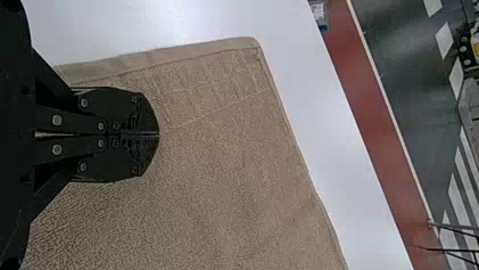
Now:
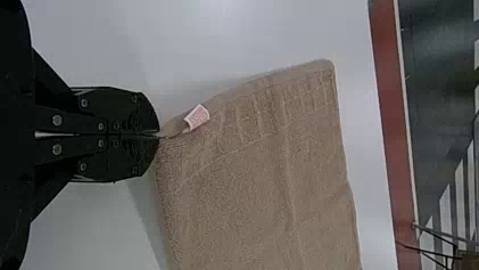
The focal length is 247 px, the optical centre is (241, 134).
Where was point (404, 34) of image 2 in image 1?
[367, 35]
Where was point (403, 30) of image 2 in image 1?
[365, 31]
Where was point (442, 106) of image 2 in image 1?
[422, 98]
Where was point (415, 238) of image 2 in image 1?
[436, 238]
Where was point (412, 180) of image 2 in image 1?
[414, 176]
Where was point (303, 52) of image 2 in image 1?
[216, 24]
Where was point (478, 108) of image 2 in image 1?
[457, 94]
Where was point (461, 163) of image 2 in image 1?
[458, 150]
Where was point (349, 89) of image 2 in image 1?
[296, 67]
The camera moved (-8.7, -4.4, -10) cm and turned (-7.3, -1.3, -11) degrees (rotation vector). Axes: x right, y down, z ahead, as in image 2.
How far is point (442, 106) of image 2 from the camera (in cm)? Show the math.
Same point in image 1: (422, 98)
Lens distortion: small
Without the rotation = (422, 98) rotated by (7.3, 1.3, 11) degrees = (441, 102)
Parallax in y = 102 - 106 = -4 px, too small to triangulate
Estimated depth ≈ 366.2 cm
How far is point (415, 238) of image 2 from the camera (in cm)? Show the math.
Same point in image 1: (436, 238)
Lens distortion: small
Without the rotation = (436, 238) rotated by (7.3, 1.3, 11) degrees = (415, 238)
Parallax in x = 415 - 415 = 0 px, too small to triangulate
Estimated depth ≈ 317.8 cm
